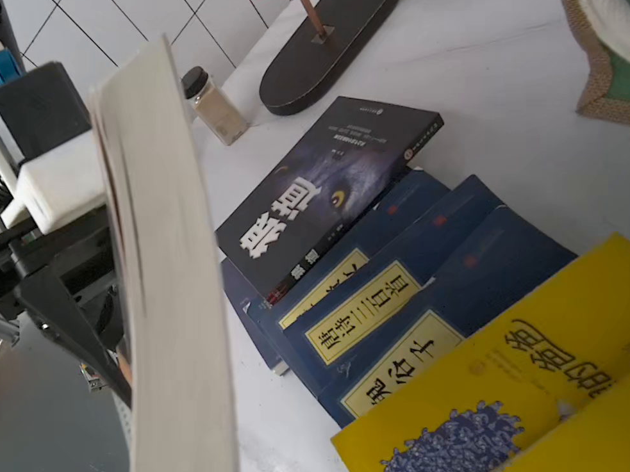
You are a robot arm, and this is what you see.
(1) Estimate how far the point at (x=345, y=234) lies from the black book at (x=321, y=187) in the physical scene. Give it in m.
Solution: 0.068
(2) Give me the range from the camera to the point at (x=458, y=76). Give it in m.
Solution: 0.503
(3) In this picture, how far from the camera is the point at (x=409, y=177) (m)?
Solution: 0.407
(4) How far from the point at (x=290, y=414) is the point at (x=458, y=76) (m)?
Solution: 0.352
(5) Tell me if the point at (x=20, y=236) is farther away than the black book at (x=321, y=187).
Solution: nope
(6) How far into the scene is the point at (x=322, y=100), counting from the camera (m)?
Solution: 0.589
